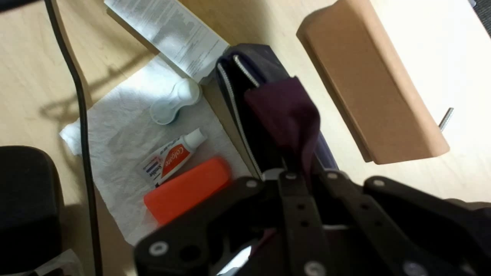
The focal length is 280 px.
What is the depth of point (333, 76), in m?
0.286
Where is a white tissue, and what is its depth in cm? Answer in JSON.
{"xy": [119, 153], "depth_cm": 34.5}
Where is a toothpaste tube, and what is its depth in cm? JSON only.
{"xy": [172, 157], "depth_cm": 32.2}
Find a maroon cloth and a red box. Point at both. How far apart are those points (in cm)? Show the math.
Maroon cloth: pixel (285, 109), depth ≈ 15.1 cm
Red box: pixel (188, 189), depth ≈ 32.2 cm
Difference in the image plane ≈ 11.5 cm
Depth difference = 32.2 - 15.1 = 17.1 cm
Total distance = √(difference in the image plane² + depth difference²) = √(11.5² + 17.1²) = 20.6 cm
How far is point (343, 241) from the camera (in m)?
0.091
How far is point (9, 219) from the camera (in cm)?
32.4
